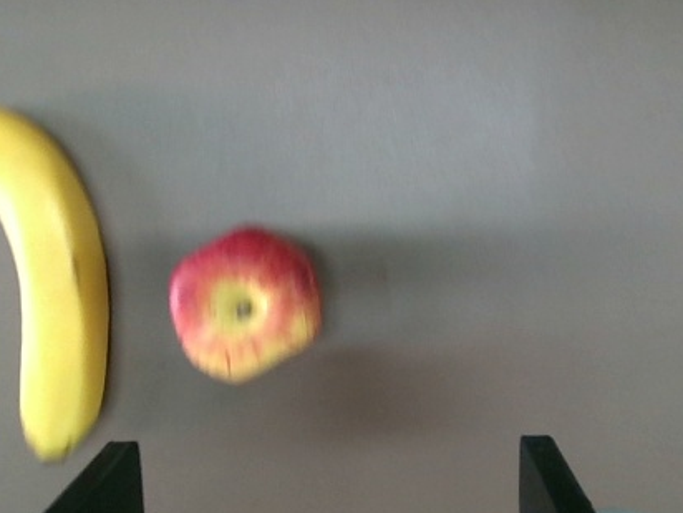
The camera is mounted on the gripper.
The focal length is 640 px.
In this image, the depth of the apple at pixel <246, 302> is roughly 28.7 cm.
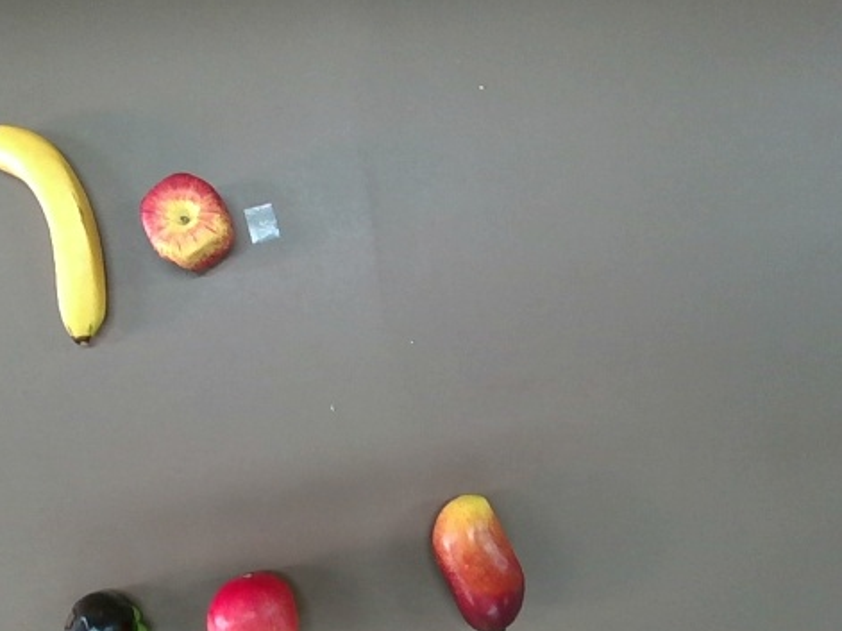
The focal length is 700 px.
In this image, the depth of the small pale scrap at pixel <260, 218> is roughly 58.6 cm.
